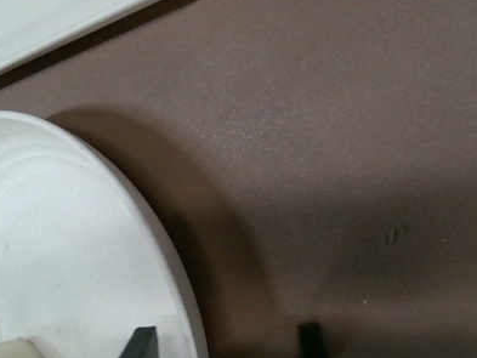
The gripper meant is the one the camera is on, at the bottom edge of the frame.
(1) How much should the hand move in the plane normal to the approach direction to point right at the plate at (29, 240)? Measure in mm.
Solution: Left: 94mm; up: 25mm.
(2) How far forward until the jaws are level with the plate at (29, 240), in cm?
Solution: Around 5.6cm.
